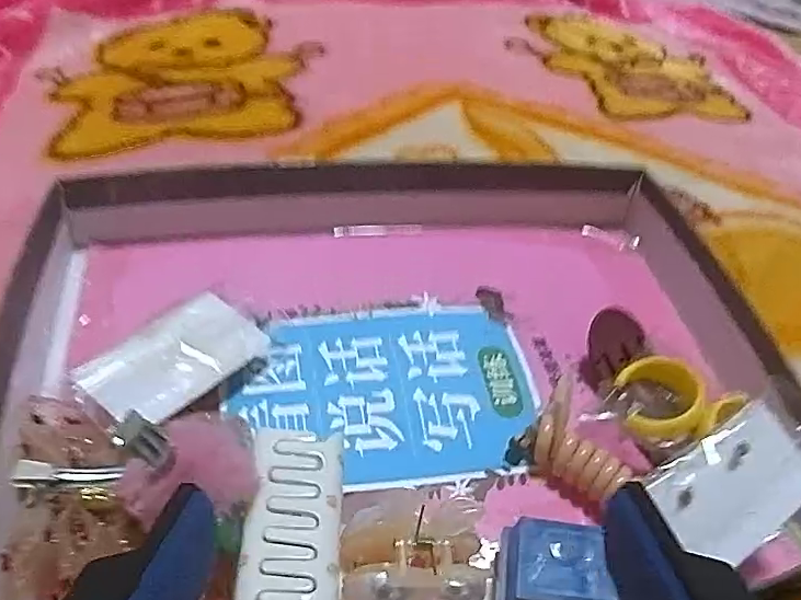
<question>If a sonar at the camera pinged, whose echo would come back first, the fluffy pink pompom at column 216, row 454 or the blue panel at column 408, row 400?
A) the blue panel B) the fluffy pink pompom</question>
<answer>B) the fluffy pink pompom</answer>
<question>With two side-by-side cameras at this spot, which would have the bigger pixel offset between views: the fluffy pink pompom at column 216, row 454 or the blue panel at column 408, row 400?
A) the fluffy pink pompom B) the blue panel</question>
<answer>A) the fluffy pink pompom</answer>
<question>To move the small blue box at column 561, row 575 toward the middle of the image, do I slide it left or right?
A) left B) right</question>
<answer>A) left</answer>
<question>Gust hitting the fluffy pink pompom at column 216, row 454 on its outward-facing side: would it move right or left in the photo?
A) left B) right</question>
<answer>B) right</answer>
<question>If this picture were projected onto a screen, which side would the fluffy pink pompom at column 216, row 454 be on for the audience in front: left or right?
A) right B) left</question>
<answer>B) left</answer>
